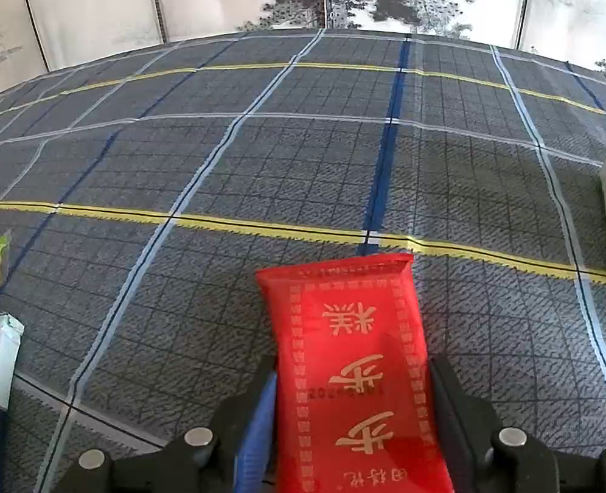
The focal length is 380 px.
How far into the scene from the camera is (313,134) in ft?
0.764

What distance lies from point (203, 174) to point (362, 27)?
0.782 meters

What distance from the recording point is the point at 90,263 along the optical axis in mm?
177

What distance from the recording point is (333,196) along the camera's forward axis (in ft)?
0.619

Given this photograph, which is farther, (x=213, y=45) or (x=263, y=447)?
(x=213, y=45)

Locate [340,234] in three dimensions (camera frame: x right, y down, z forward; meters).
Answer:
(0.017, -0.005, 0.170)

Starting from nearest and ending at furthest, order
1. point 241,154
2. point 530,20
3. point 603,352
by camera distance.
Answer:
point 603,352 < point 241,154 < point 530,20

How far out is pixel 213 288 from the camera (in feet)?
0.514

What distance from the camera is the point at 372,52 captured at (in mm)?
345

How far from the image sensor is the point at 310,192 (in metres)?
0.193

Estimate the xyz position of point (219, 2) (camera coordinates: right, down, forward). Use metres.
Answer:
(-0.241, -0.643, 0.822)

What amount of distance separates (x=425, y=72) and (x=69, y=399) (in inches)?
13.86

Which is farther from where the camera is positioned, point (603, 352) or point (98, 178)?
point (98, 178)

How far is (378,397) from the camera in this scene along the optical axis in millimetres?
103

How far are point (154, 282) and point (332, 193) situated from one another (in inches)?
3.86

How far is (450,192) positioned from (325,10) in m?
0.801

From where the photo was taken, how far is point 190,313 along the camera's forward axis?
14.9cm

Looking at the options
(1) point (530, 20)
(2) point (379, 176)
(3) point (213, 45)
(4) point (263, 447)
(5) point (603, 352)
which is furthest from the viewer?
(1) point (530, 20)

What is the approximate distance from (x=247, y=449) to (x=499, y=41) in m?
1.021

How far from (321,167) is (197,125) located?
0.373 ft

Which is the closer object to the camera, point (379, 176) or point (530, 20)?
point (379, 176)

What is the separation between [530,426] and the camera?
0.319ft

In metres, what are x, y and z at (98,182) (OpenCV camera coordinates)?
(-0.143, -0.045, 0.229)
